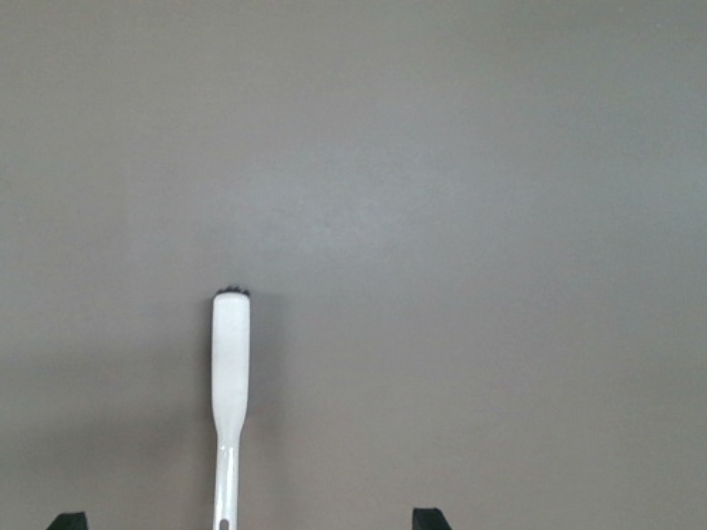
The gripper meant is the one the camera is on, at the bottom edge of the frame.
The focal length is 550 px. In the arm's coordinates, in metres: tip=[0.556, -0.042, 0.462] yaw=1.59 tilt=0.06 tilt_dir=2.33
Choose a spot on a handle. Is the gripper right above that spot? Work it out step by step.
Handle: at (229, 452)
Where the gripper would land: (255, 342)
Gap right in the image ≈ -0.030 m
Gap up in the image ≈ -0.113 m
Image right, in the arm's axes = (cos(yaw), sin(yaw)) = (cos(1.59), sin(1.59)) = (-0.019, 1.000)
Image up, in the arm's axes = (-sin(yaw), cos(yaw)) = (-1.000, -0.019)
Move = gap right × image right + gap up × image up = -0.030 × (-0.019, 1.000) + (-0.113) × (-1.000, -0.019) = (0.114, -0.028) m
Goal = tip + move = (0.556, -0.042) + (0.114, -0.028) = (0.670, -0.070) m
Distance to move = √(0.114² + (-0.028)²) = 0.117 m
Lined up (within 0.02 m)? 0.117 ≥ 0.02, so no
